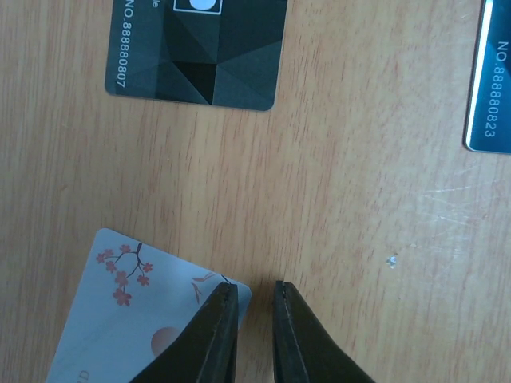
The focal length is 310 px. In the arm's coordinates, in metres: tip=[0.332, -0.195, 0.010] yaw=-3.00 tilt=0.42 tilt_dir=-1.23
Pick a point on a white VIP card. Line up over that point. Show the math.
White VIP card: pixel (139, 295)
Going straight down, the gripper lands at: (256, 295)
Error right in the picture ~ -0.038 m
Error up in the picture ~ -0.002 m
Picture right, in the arm's axes = (cos(yaw), sin(yaw)) = (cos(-3.00), sin(-3.00)) = (-0.990, -0.141)
Picture up, in the arm's axes = (-sin(yaw), cos(yaw)) = (0.141, -0.990)
Move = error right * picture right + error up * picture up = -0.038 * (-0.990, -0.141) + (-0.002) * (0.141, -0.990) = (0.037, 0.007) m
Goal = tip + move = (0.332, -0.195) + (0.037, 0.007) = (0.369, -0.188) m
Length of the move = sqrt(0.037**2 + 0.007**2) = 0.038 m
Lined up before moving (within 0.02 m)? 0.038 >= 0.02, so no
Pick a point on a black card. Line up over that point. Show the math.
Black card: pixel (210, 52)
Going straight down, the gripper lands at: (256, 295)
Error right in the picture ~ -0.014 m
Error up in the picture ~ 0.076 m
Picture right, in the arm's axes = (cos(yaw), sin(yaw)) = (cos(-3.00), sin(-3.00)) = (-0.990, -0.141)
Picture up, in the arm's axes = (-sin(yaw), cos(yaw)) = (0.141, -0.990)
Move = error right * picture right + error up * picture up = -0.014 * (-0.990, -0.141) + 0.076 * (0.141, -0.990) = (0.025, -0.073) m
Goal = tip + move = (0.332, -0.195) + (0.025, -0.073) = (0.357, -0.268) m
Length of the move = sqrt(0.025**2 + (-0.073)**2) = 0.077 m
Lined up before moving (within 0.02 m)? 0.077 >= 0.02, so no
